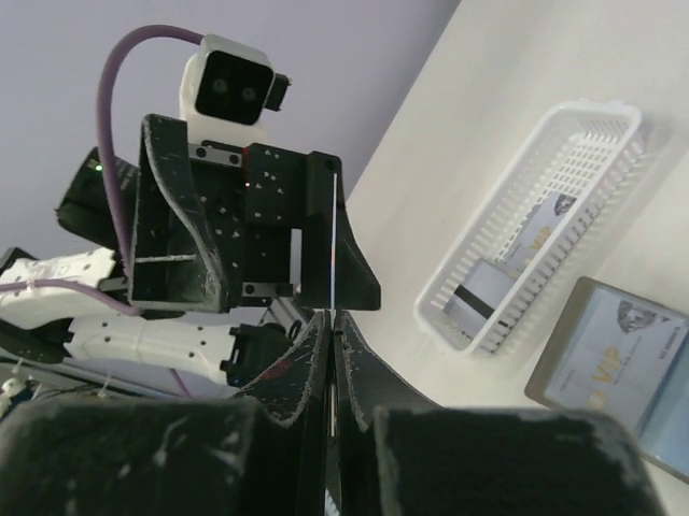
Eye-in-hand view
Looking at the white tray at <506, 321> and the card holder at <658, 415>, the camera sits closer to the card holder.
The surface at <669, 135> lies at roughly 0.362 metres from the camera.
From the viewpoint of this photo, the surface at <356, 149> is 0.873 metres away.
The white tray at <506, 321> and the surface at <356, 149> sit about 0.572 metres from each other.
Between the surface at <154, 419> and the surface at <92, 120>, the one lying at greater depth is the surface at <92, 120>.
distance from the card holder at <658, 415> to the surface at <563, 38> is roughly 0.461 metres
